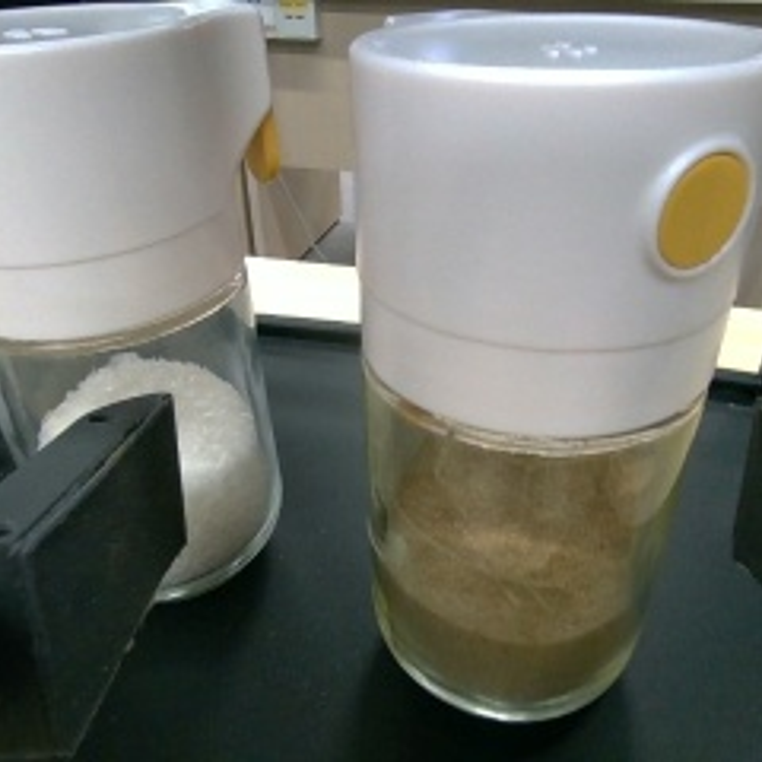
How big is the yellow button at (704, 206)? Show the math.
Real span: about 1.4 cm
Edges: (670, 264), (735, 155)
Apparent span = sqrt((735 - 670)^2 + (264 - 155)^2) = 127 px
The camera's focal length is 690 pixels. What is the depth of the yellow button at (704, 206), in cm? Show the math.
Depth = focal length * real span / apparent span = 690 * 1.4 / 127 = 7.6 cm
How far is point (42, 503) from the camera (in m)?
0.07
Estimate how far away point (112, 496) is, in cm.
7.8
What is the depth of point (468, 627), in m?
0.13
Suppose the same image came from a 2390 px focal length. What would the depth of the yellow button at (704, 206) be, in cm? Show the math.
Depth = focal length * real span / apparent span = 2390 * 1.4 / 127 = 26.3 cm
